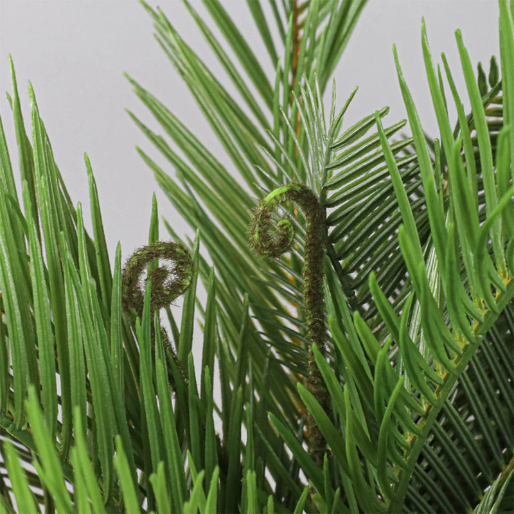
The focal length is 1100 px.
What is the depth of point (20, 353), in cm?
52.1
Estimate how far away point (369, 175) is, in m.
0.588
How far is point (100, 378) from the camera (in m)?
0.514
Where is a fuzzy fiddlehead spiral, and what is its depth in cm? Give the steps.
Position in the image: (311, 276)
Endpoints: (286, 186), (320, 463)
Span in pixels = √((320 - 286)² + (463 - 186)²) = 279 px
True span ≈ 14.0 cm
Depth = focal length · true span / span in pixels = 1100 · 14.0 / 279 = 55.2 cm
